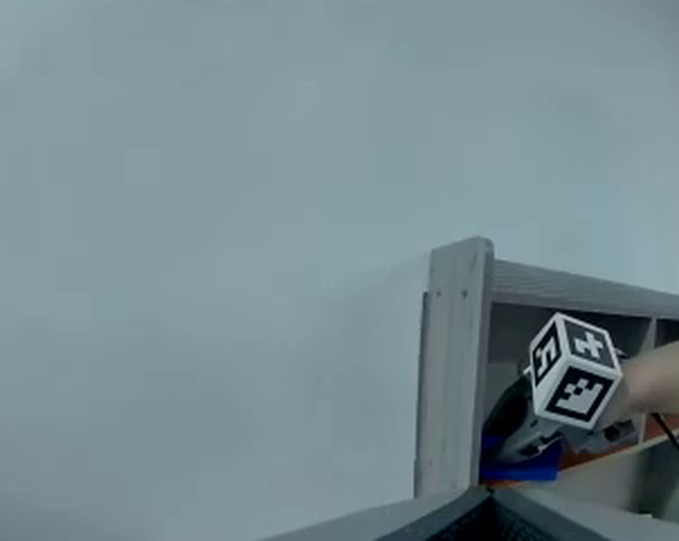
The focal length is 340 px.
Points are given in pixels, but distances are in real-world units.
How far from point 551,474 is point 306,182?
1.486 ft

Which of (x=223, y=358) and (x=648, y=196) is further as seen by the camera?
(x=648, y=196)

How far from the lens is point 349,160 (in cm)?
42.8

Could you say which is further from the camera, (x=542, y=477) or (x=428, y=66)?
(x=428, y=66)

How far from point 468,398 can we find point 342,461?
0.634 feet

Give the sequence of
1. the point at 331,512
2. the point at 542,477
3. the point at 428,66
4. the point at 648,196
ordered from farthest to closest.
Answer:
the point at 648,196 > the point at 428,66 > the point at 331,512 > the point at 542,477

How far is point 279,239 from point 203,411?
0.207 metres

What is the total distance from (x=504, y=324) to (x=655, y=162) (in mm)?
590

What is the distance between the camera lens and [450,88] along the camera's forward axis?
0.461 metres

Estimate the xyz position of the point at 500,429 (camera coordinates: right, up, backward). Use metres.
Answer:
(0.177, -0.189, -0.338)

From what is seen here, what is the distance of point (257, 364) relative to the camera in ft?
1.284

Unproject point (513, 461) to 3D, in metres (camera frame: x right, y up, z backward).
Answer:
(0.174, -0.209, -0.296)

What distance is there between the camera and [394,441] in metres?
0.403

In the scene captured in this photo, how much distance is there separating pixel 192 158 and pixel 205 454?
0.322 meters

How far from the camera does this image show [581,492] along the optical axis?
1.423ft

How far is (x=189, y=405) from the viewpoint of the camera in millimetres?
377

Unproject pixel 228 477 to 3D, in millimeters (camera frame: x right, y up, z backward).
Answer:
(-144, -227, -372)

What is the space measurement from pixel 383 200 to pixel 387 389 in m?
0.235

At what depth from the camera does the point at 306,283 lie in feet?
1.337

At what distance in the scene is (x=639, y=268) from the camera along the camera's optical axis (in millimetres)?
506

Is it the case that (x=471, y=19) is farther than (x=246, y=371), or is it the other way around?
(x=471, y=19)

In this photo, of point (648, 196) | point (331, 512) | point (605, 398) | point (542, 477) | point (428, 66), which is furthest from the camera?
point (648, 196)

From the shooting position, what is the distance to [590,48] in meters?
0.528
